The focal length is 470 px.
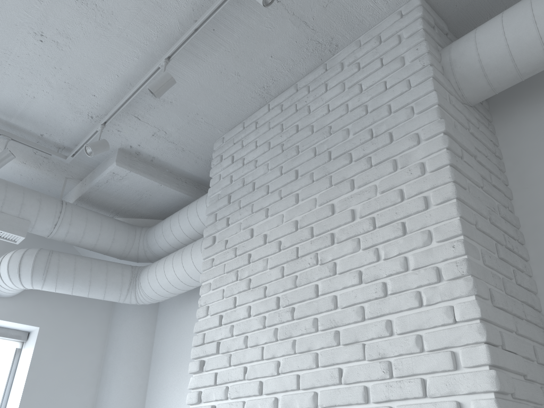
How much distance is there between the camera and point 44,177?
12.6 feet

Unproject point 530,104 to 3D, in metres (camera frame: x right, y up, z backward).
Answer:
(1.26, 0.49, -2.30)

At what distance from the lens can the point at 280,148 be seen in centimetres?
270

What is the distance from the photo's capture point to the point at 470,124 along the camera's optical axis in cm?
214

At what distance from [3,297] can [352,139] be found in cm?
312

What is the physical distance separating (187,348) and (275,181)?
184cm

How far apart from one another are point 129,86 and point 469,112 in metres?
1.96

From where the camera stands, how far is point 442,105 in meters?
1.98

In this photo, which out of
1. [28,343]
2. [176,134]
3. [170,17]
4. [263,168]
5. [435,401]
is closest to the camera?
[435,401]

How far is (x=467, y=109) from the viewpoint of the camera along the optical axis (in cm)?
219

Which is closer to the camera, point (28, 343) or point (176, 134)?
point (176, 134)

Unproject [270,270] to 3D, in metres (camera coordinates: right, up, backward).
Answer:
(-0.01, -0.34, -2.41)

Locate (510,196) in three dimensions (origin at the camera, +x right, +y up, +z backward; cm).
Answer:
(111, 4, -219)

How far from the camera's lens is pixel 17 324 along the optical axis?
381 centimetres

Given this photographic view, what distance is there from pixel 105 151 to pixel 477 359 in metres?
2.49

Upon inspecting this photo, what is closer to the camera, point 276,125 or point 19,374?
point 276,125

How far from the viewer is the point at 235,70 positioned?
2772mm

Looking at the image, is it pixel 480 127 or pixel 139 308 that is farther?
pixel 139 308

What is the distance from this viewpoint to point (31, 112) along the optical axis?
3142 mm

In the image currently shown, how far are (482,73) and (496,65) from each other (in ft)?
0.21

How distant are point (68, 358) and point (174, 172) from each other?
5.93 ft

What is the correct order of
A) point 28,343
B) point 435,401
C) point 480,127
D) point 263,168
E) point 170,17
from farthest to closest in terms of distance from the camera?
point 28,343
point 263,168
point 170,17
point 480,127
point 435,401

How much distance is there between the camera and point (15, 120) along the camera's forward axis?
10.6 ft
